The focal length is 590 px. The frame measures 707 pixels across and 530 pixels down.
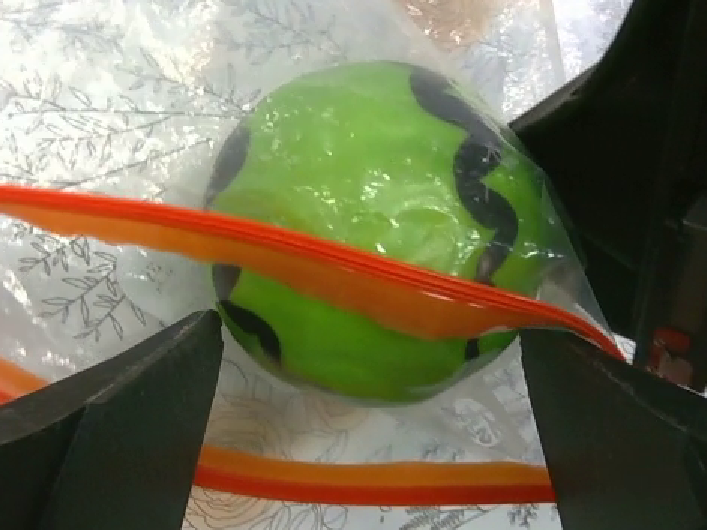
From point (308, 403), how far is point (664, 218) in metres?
0.120

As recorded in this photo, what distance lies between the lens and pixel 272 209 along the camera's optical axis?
11.2 centimetres

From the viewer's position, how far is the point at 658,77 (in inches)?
4.22

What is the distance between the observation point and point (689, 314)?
11.5cm

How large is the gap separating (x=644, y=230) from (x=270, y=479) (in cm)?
12.0

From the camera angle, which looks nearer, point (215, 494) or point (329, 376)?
point (329, 376)

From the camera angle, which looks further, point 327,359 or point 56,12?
point 56,12

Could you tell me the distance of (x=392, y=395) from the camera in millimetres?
123

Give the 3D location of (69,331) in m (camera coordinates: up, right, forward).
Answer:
(-0.017, -0.075, 0.157)

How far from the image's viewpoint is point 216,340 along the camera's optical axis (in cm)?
15.1

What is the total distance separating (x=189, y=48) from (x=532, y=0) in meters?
0.132

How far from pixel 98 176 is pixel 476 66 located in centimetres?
13.3

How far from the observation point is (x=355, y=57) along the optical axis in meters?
0.189

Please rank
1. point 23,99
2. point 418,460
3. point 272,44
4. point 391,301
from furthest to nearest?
1. point 418,460
2. point 272,44
3. point 23,99
4. point 391,301

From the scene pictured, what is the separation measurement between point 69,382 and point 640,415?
0.297 feet

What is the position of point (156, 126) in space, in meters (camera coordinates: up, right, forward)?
(0.038, -0.054, 0.164)

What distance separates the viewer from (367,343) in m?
0.114

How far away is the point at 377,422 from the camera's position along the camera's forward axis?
20.1 cm

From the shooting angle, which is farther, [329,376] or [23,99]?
[23,99]

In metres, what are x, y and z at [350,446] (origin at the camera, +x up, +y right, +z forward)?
(-0.060, -0.001, 0.197)

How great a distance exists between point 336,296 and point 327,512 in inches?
4.49

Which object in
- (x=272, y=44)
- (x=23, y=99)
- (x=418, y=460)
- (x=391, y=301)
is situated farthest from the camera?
(x=418, y=460)

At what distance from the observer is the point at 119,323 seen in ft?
0.533
